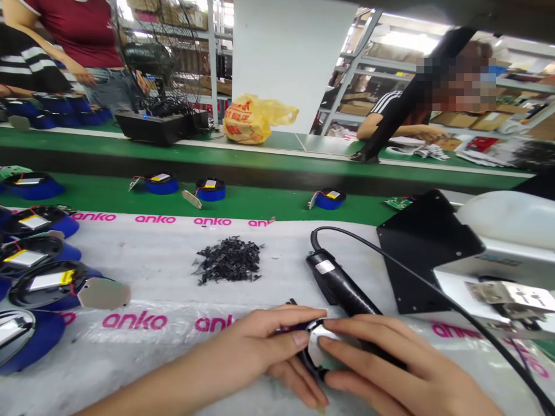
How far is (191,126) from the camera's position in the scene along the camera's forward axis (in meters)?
0.579

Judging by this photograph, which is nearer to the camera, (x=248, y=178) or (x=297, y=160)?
(x=248, y=178)

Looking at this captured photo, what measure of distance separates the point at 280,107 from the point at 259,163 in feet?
0.891

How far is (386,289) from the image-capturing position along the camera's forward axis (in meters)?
0.274

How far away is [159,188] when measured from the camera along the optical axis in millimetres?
350

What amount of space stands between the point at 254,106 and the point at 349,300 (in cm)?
65.8

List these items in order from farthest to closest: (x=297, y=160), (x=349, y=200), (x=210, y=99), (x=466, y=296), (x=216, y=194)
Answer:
(x=210, y=99)
(x=297, y=160)
(x=349, y=200)
(x=216, y=194)
(x=466, y=296)

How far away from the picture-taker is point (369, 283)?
10.86 inches

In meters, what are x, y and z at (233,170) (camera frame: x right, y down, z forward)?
(-0.123, -0.138, 0.489)

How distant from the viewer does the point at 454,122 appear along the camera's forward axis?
2.019m

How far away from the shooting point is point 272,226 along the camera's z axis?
1.071 ft

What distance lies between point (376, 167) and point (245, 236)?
660mm

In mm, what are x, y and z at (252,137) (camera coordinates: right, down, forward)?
(-89, -327, 625)

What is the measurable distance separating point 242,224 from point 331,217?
20.1 cm

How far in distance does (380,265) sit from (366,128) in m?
0.927

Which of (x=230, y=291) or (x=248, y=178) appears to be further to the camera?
(x=248, y=178)

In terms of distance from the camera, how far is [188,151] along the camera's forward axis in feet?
1.771

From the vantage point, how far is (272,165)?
1.962ft

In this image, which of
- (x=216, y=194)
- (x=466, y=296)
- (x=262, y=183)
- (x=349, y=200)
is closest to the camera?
(x=466, y=296)

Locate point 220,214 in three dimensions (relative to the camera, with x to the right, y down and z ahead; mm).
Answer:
(-114, 17, 352)

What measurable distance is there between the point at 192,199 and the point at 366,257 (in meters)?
0.329

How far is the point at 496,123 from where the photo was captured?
202.0cm

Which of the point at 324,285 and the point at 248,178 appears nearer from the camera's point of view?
the point at 324,285
